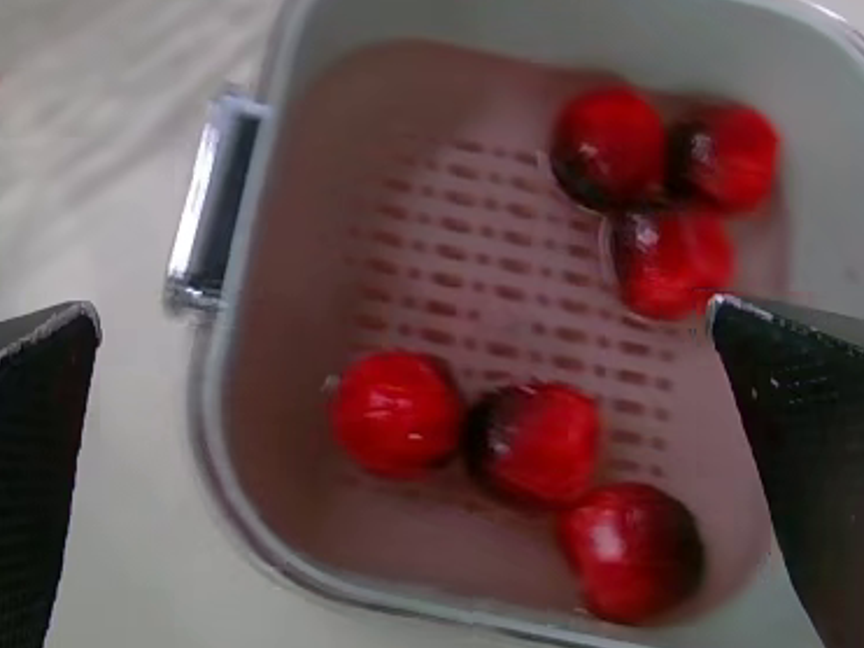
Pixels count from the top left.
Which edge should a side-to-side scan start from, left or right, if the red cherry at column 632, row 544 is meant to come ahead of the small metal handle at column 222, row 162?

right

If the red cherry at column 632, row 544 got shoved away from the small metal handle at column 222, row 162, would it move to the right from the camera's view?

yes

